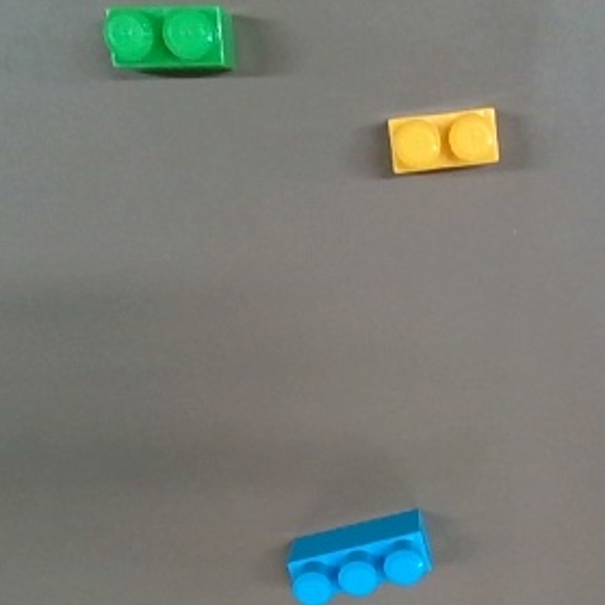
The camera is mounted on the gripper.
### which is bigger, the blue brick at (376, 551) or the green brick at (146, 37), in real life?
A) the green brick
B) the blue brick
B

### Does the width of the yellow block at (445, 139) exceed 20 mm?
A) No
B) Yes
B

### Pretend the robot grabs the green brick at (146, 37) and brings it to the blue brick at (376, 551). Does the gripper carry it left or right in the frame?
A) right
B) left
A

